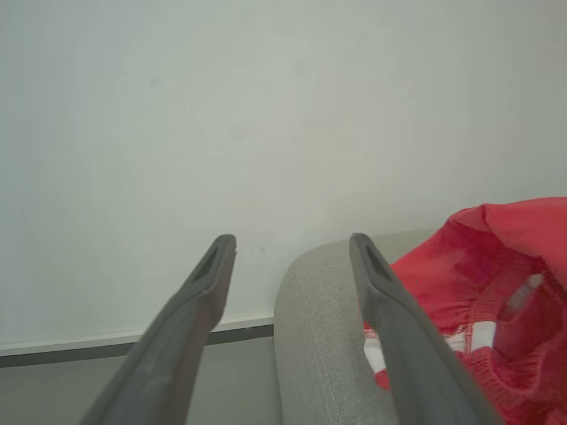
1. Which is nearer to us in this shot, the spot at pixel (417, 275) or the spot at pixel (207, 405)?
spot at pixel (417, 275)
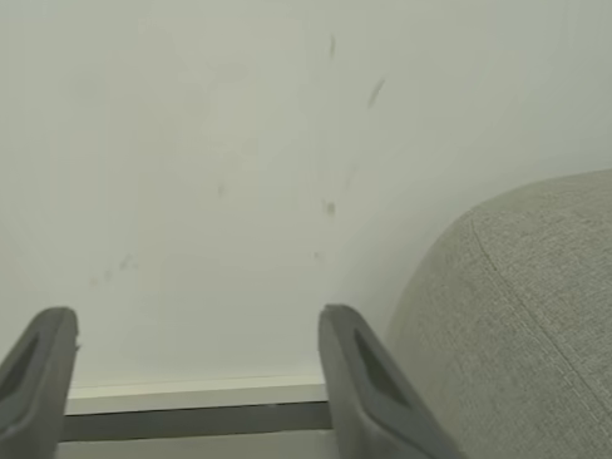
2. Which is nearer to us in this shot, the spot at pixel (381, 458) or the spot at pixel (405, 225)?
spot at pixel (381, 458)
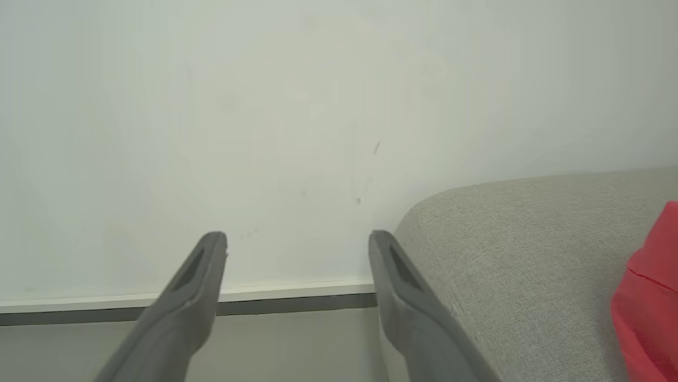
3. Which is nearer to us in this shot, the spot at pixel (668, 227) or the spot at pixel (141, 134)?
spot at pixel (668, 227)
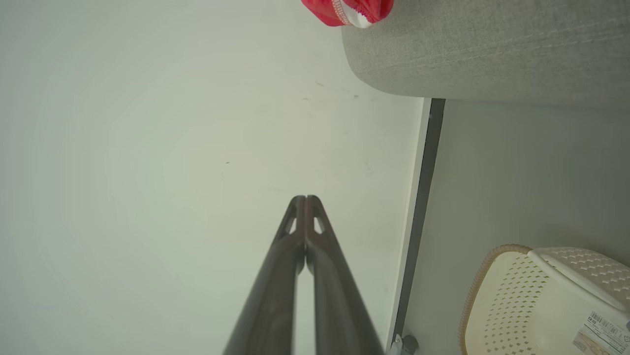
4. Which is nearer to us in this shot, the spot at pixel (577, 338) or the spot at pixel (488, 185)?
spot at pixel (577, 338)
